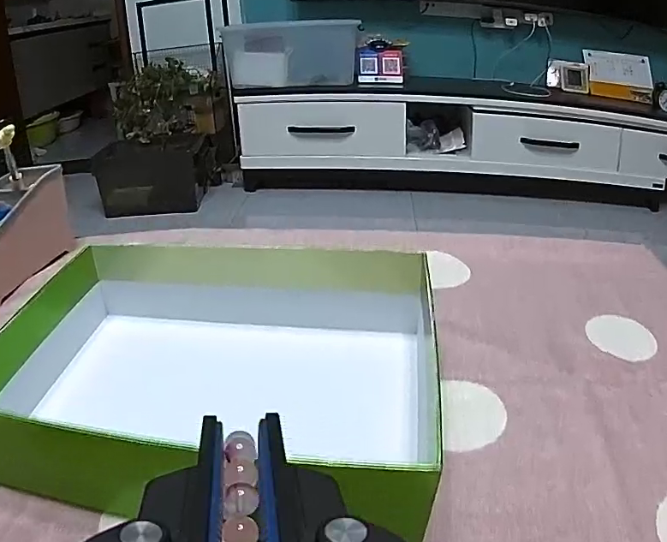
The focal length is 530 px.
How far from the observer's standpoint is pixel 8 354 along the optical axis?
30.1cm

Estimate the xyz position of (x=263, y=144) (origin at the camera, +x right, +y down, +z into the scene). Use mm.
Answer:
(-245, -460, 1863)

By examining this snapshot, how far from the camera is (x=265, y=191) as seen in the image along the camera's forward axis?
1969 mm

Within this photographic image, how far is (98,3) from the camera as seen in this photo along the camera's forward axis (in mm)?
3415

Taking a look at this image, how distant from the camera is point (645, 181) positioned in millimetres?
1792

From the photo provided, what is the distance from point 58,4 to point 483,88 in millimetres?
3430

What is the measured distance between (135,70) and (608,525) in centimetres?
227.7

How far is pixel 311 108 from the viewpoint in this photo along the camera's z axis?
5.845ft

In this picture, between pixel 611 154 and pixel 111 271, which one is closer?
pixel 111 271

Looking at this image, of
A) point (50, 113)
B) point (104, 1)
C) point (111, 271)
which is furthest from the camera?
point (104, 1)

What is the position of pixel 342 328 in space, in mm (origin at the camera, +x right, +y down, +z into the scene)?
(7, 45, 418)

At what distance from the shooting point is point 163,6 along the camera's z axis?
189.9 cm

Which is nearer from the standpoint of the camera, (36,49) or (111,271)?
(111,271)

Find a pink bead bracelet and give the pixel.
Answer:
(241,495)

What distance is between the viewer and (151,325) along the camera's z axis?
0.43m

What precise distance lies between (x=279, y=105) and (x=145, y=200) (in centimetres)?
58.6

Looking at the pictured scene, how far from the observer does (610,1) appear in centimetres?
171.6

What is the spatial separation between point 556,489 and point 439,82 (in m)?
1.83
